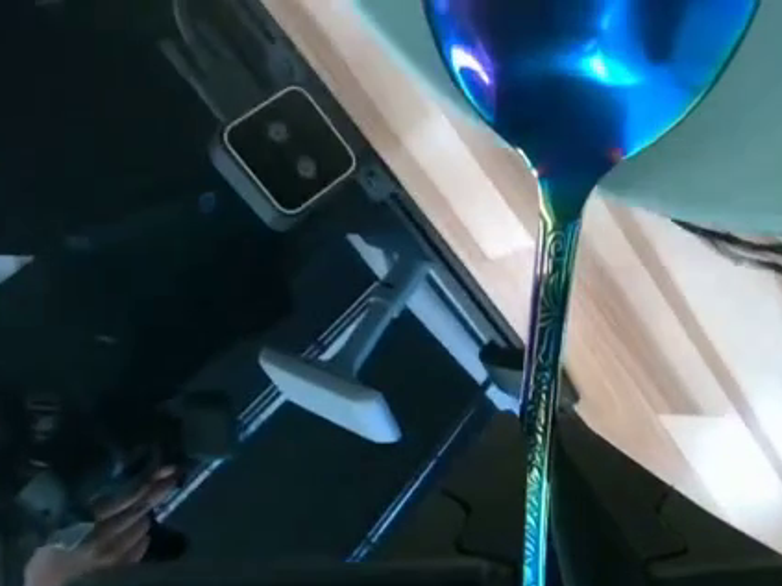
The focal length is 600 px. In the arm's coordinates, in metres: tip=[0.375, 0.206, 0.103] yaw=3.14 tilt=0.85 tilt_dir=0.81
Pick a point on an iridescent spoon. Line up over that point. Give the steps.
Iridescent spoon: at (586, 47)
Going straight down, the gripper lands at: (768, 148)
Offset right in the image ≈ -0.015 m
Offset up in the image ≈ 0.057 m
Image right, in the arm's axes = (cos(yaw), sin(yaw)) = (cos(3.14), sin(3.14)) = (-1.000, 0.002)
Image up, in the arm's axes = (-sin(yaw), cos(yaw)) = (-0.002, -1.000)
Move = offset right × image right + offset up × image up = -0.015 × (-1.000, 0.002) + 0.057 × (-0.002, -1.000) = (0.015, -0.057) m
Target = tip + move = (0.375, 0.206) + (0.015, -0.057) = (0.390, 0.149) m
Length of the move = √(0.015² + (-0.057)²) = 0.059 m
Lined up already (within 0.02 m)? 0.059 ≥ 0.02, so no
